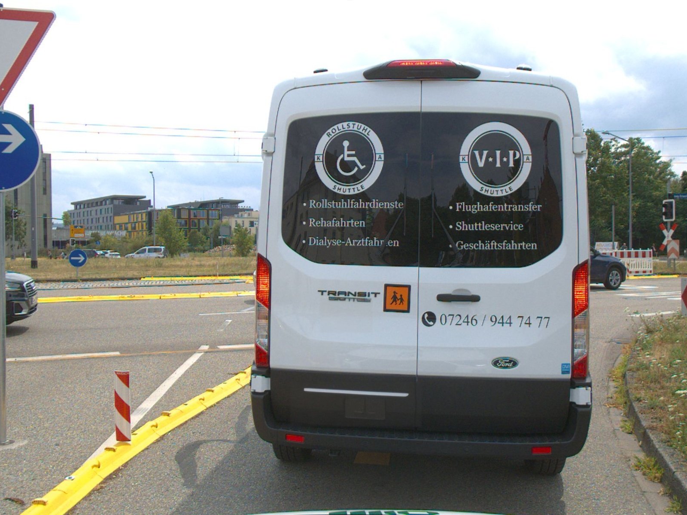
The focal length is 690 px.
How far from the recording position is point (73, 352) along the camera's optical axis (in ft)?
32.3

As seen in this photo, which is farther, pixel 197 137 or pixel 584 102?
pixel 197 137

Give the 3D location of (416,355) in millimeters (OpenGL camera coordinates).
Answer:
(402, -512, -3810)

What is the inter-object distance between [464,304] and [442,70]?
1.24 meters

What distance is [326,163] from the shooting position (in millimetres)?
3938

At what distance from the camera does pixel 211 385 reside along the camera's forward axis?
745 centimetres

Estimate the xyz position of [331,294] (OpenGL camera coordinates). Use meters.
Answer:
(-0.07, -0.20, -3.91)

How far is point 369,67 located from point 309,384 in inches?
69.5

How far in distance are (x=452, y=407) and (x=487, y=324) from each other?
0.48 m

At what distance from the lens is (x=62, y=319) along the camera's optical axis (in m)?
13.5

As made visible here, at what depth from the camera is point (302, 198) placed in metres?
4.01

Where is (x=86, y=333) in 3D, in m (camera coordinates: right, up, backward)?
(-4.30, -1.21, -11.62)

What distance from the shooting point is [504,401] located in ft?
12.2

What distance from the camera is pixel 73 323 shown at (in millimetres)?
13051

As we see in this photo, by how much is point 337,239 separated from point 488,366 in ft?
3.48

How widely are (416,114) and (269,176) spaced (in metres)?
0.90

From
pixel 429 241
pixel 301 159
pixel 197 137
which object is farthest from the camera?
pixel 197 137

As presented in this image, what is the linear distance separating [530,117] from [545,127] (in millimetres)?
119

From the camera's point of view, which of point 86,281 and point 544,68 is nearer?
point 544,68

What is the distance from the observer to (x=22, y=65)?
530 centimetres

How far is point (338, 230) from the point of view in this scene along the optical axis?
3943 millimetres

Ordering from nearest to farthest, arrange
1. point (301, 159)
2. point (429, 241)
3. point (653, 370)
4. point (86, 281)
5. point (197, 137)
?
1. point (429, 241)
2. point (301, 159)
3. point (653, 370)
4. point (86, 281)
5. point (197, 137)

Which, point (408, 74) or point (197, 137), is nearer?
point (408, 74)
